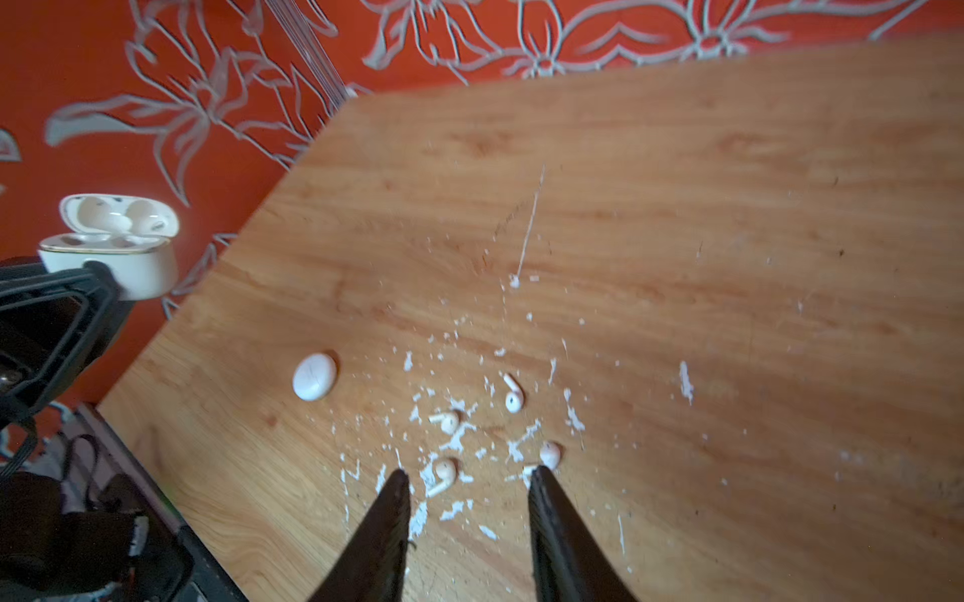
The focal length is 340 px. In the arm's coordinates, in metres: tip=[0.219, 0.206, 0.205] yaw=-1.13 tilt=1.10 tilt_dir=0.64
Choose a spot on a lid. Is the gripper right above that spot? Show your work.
Lid: pixel (92, 214)
Where the gripper would land: (565, 514)
Offset right in the image ≈ -0.202 m
Offset up in the image ≈ 0.127 m
Image right, in the arm's axes = (cos(yaw), sin(yaw)) = (cos(-1.13), sin(-1.13)) = (0.427, -0.904)
Image up, in the arm's axes = (-sin(yaw), cos(yaw)) = (0.904, 0.427)
Move = offset right × image right + offset up × image up = -0.202 × (0.427, -0.904) + 0.127 × (0.904, 0.427) = (0.029, 0.237) m
New position = tip + move = (0.219, 0.206) + (0.029, 0.237) = (0.248, 0.443) m
Length of the move = √(0.029² + 0.237²) = 0.239 m
Lined up (within 0.02 m)? 0.239 ≥ 0.02, so no
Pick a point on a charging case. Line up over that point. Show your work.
Charging case: pixel (125, 229)
Where the gripper would land: (565, 514)
Offset right in the image ≈ -0.196 m
Offset up in the image ≈ 0.127 m
Image right, in the arm's axes = (cos(yaw), sin(yaw)) = (cos(-1.13), sin(-1.13)) = (0.427, -0.904)
Image up, in the arm's axes = (-sin(yaw), cos(yaw)) = (0.904, 0.427)
Move = offset right × image right + offset up × image up = -0.196 × (0.427, -0.904) + 0.127 × (0.904, 0.427) = (0.031, 0.231) m
New position = tip + move = (0.219, 0.206) + (0.031, 0.231) = (0.250, 0.437) m
Length of the move = √(0.031² + 0.231²) = 0.233 m
Lined up already (within 0.02 m)? 0.233 ≥ 0.02, so no
